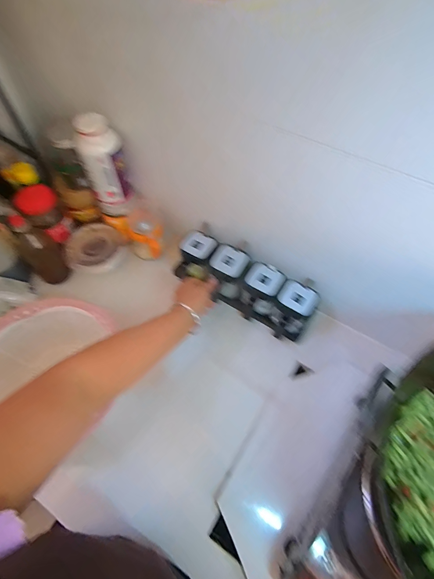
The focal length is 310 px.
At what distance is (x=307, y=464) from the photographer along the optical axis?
541 mm

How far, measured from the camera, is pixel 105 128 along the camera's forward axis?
1.901 ft

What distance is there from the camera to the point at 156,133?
645 mm

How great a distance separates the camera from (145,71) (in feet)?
1.905

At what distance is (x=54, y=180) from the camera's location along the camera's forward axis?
71.8 cm

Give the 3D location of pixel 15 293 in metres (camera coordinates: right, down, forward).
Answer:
(-0.431, 0.008, 0.642)

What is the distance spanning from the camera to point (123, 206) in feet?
2.310

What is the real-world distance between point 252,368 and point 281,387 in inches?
3.26

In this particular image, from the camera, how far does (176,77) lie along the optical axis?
1.945 ft

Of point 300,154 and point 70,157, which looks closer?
point 70,157

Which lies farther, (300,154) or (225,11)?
(300,154)

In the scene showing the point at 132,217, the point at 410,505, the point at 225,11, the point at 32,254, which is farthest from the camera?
the point at 132,217

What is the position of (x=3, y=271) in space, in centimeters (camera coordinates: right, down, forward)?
(-46.5, -3.9, 65.4)

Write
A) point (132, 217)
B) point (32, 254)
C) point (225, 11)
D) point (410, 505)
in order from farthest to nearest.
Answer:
point (132, 217) > point (32, 254) > point (225, 11) > point (410, 505)

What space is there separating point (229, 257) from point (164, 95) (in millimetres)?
338

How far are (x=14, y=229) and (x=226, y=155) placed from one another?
49.0cm

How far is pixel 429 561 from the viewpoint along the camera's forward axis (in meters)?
0.334

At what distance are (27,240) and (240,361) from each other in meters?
0.503

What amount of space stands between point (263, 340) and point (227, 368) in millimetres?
100

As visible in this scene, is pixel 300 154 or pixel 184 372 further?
pixel 300 154

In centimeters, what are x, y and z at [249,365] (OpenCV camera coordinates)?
(7.0, 16.8, 67.3)

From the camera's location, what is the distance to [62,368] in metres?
0.382

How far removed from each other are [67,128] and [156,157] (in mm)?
337
